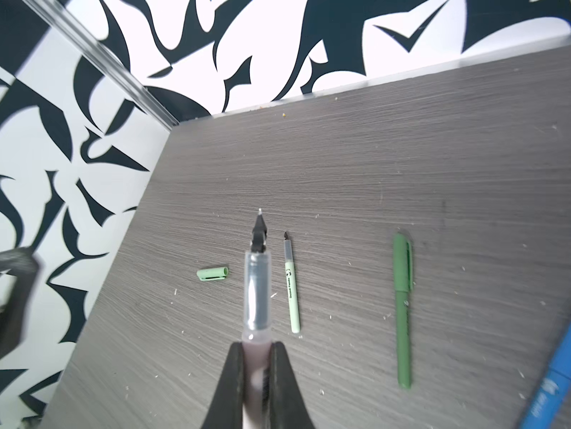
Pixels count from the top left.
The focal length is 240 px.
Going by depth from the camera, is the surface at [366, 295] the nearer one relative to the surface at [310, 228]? Yes.
